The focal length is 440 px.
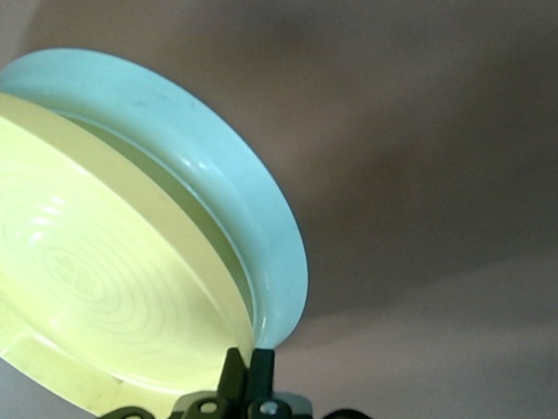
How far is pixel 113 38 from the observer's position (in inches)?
6.22

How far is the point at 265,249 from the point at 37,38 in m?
0.121

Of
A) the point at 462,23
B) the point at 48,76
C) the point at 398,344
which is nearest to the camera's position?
the point at 462,23

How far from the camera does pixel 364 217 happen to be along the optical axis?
0.160 meters

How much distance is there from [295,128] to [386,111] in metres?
0.031

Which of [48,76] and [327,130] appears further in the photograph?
[48,76]

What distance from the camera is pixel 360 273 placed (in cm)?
17.6

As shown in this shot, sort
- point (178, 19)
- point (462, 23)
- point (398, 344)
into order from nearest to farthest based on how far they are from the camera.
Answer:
point (462, 23), point (178, 19), point (398, 344)

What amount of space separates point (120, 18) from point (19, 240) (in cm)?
9.6

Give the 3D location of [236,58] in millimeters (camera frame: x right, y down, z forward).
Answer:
(-14, -49, 144)

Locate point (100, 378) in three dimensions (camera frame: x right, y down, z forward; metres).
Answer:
(-0.086, 0.081, 0.209)

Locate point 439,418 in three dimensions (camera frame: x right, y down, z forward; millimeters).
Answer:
(77, 101, 208)

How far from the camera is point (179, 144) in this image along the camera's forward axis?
0.156 meters

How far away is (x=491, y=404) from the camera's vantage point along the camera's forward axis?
0.623 feet

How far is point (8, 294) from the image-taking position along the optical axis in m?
0.202

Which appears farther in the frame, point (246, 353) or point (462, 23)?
point (246, 353)

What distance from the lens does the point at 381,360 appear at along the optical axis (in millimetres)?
200

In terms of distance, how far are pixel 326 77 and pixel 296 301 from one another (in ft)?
0.332

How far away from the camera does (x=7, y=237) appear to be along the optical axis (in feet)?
0.588

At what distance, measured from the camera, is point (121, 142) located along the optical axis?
154 millimetres

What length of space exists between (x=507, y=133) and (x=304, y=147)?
63mm

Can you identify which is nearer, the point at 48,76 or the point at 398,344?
the point at 48,76

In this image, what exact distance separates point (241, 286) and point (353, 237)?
4.8cm
